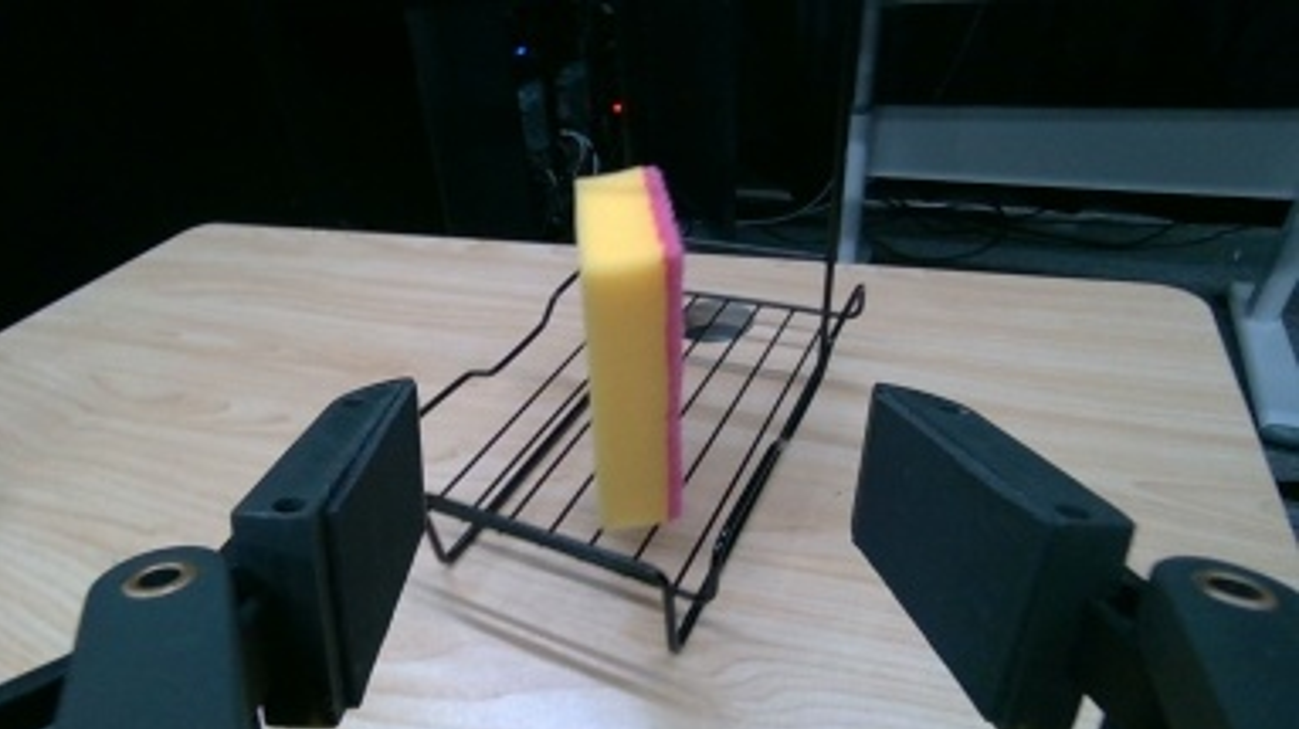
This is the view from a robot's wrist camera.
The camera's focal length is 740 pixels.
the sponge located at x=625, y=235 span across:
3cm
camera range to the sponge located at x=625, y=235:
22cm
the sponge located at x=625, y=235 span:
12cm
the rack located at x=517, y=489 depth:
35cm
